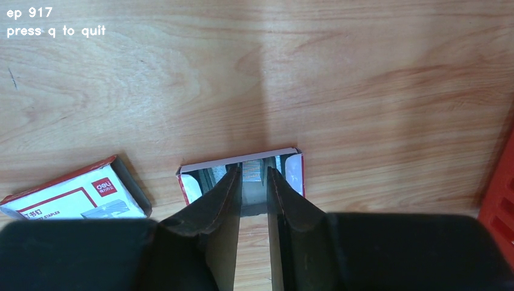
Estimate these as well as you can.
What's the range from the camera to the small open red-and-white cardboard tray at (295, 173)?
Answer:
0.149 m
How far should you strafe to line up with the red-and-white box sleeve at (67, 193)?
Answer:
left by 0.095 m
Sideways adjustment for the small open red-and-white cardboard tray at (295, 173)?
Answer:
right by 0.029 m
